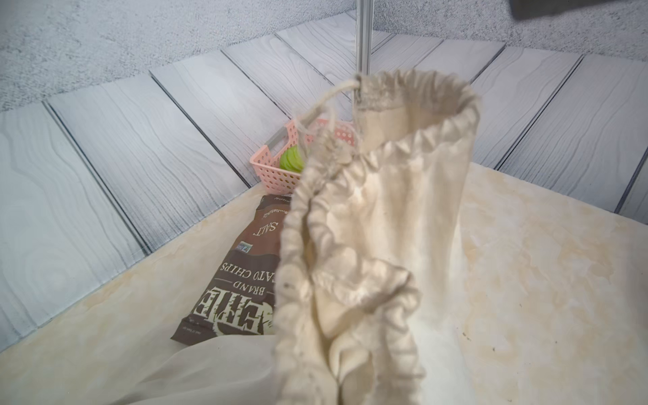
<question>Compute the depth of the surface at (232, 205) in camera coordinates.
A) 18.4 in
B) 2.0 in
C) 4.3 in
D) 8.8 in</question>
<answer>A)</answer>
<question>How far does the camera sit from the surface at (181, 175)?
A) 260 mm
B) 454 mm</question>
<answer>B)</answer>
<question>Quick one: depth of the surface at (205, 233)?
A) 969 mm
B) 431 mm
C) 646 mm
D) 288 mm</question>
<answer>B)</answer>
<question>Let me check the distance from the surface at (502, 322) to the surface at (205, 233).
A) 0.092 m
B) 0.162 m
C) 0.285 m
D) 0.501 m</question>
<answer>D)</answer>
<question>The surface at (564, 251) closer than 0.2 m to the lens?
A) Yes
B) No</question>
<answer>B)</answer>
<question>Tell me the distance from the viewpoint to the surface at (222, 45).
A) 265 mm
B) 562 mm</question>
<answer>B)</answer>
